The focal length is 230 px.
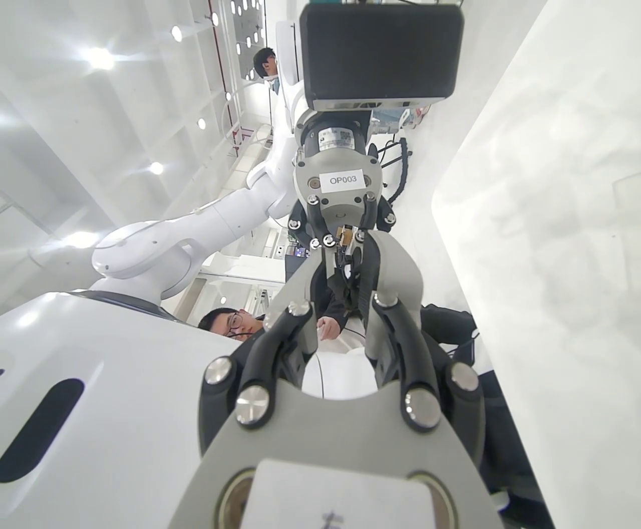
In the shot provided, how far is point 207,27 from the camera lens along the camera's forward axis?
15.041ft

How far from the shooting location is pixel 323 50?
3.40 inches

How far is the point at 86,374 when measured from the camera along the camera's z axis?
9.14 inches

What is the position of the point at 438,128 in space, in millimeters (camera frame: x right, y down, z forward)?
(864, -1041, 1946)

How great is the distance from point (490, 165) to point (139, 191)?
5606 mm

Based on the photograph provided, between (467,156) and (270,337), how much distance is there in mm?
457

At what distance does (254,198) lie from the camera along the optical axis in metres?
0.446

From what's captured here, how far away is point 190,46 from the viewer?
14.258 ft

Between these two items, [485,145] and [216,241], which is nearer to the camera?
[485,145]

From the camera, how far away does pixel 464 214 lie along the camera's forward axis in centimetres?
38.2

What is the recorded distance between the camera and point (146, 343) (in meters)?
0.280

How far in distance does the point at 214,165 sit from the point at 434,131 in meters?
5.311

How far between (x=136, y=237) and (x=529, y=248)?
1.909ft

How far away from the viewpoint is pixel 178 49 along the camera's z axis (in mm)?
4161

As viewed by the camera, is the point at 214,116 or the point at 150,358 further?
the point at 214,116

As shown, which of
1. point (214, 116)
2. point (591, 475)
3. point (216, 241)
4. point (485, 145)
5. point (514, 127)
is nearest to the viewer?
point (591, 475)

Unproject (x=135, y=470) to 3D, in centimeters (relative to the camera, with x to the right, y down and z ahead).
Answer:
(-20.3, 22.2, 22.0)

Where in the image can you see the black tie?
(345, 286)
